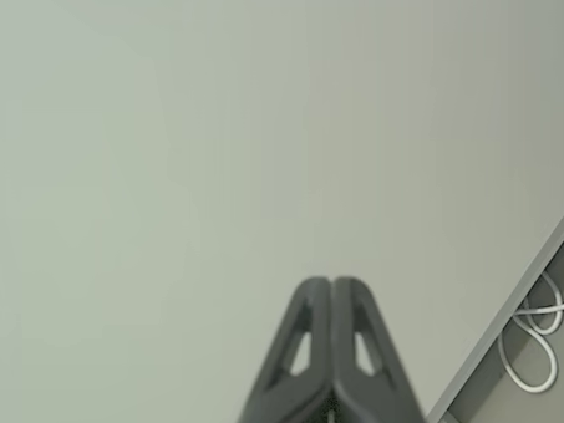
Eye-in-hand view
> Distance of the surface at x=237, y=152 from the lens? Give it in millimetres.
around 676 millimetres
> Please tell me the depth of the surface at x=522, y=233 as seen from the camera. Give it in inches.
around 28.4 inches
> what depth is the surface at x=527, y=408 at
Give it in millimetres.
around 762 millimetres
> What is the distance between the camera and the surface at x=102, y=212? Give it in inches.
around 27.6 inches
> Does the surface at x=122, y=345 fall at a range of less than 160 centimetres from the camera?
yes
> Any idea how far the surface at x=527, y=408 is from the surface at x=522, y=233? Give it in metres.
around 0.241 metres
